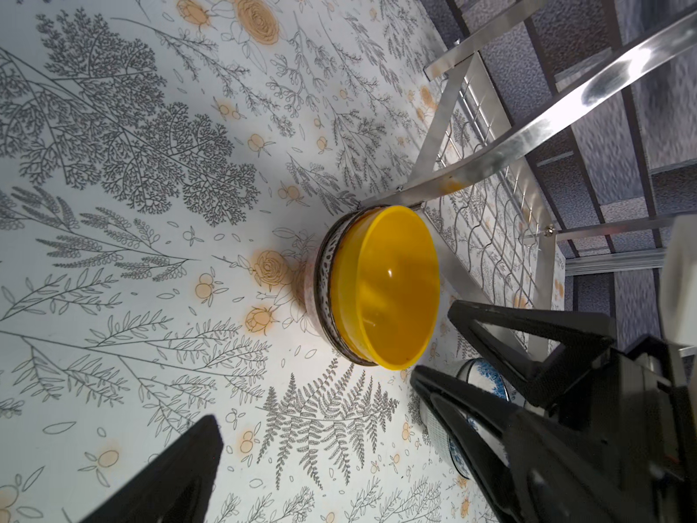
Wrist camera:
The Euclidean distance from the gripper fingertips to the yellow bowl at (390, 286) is 0.17 m.
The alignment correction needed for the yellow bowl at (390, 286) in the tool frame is 0.03 m to the right and 0.05 m down.
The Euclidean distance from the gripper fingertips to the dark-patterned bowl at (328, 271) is 0.12 m.
